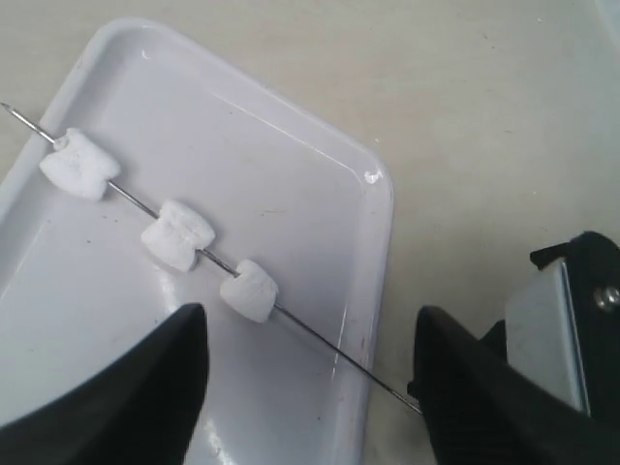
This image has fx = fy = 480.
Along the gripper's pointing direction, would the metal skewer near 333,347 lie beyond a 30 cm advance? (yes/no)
no
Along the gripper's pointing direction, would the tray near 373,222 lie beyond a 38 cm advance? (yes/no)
no
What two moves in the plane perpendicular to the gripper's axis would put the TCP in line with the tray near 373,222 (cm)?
right by 3.9 / down by 4.0
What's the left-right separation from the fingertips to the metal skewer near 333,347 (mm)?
right by 12
